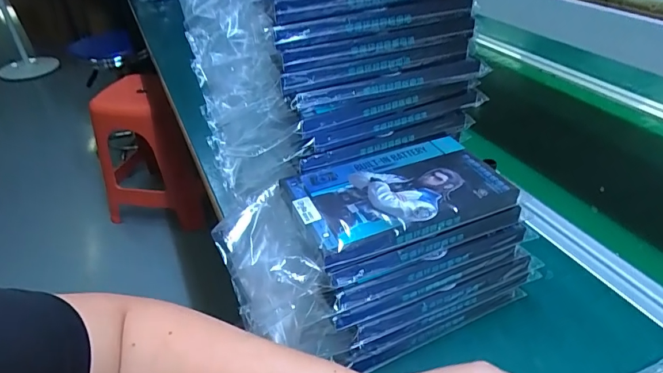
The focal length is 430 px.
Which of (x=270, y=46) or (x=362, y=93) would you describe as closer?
(x=270, y=46)

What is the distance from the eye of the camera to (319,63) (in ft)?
1.091

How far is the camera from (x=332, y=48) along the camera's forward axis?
32.7 centimetres

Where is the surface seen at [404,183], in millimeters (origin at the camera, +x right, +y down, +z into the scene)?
(57, -2, 341)

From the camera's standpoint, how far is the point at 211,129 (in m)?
0.398

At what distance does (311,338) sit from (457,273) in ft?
0.410

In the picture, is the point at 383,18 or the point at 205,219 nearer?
the point at 383,18

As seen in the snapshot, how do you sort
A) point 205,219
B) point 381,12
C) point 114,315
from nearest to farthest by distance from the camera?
point 114,315
point 381,12
point 205,219

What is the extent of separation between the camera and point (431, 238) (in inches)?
12.49

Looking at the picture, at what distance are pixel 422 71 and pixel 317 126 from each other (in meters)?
0.101

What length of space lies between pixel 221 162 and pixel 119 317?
0.171m

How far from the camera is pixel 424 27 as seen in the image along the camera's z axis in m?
0.345

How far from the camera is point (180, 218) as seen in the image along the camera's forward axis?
1627 millimetres

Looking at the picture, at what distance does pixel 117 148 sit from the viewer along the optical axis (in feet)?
6.451

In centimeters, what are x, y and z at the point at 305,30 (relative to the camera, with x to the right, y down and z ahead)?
(-1.9, -11.3, 31.3)

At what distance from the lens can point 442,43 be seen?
35.8 cm

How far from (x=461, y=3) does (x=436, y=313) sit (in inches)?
9.95

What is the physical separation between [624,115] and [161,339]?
0.701 metres

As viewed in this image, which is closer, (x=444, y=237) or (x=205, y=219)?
(x=444, y=237)

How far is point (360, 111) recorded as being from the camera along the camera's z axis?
0.356 m

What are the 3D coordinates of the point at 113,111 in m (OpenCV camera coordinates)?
(-0.722, -0.249, 1.433)

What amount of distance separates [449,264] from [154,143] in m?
1.360

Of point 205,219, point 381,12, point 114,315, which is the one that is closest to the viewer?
point 114,315
